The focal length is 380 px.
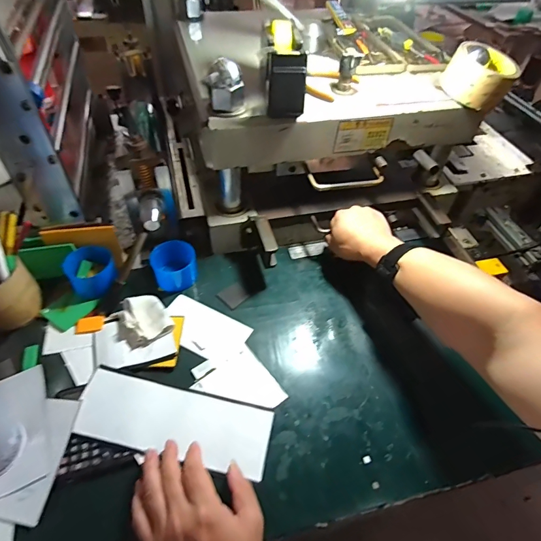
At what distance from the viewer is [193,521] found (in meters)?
0.349

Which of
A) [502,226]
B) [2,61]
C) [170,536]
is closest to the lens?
[170,536]

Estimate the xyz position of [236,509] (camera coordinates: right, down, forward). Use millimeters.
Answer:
(-34, 238, 380)

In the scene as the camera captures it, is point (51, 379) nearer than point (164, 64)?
Yes

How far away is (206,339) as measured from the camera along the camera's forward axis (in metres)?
0.533

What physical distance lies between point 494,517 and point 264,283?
4.011 feet

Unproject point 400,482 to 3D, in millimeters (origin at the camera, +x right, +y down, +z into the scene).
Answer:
(147, 239, 428)

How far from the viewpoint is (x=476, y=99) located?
21.25 inches

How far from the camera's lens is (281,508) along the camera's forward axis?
410 mm

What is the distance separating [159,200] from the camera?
56.1cm

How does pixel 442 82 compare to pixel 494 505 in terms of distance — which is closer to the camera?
pixel 442 82

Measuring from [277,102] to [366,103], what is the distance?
0.473 feet

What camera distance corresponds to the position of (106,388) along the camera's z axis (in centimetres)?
47.3

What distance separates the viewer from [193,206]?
2.034 ft

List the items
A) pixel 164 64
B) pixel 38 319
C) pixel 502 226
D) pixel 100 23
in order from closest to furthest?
pixel 38 319 < pixel 502 226 < pixel 164 64 < pixel 100 23

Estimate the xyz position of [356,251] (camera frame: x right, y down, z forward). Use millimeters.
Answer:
(124, -28, 548)

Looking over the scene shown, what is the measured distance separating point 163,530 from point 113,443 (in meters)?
0.118

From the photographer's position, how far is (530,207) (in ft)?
2.511

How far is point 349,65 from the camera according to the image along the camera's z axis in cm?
51.6

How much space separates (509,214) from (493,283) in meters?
0.476

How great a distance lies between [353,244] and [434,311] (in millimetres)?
171

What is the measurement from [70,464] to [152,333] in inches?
6.77

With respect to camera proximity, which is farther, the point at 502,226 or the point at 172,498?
the point at 502,226
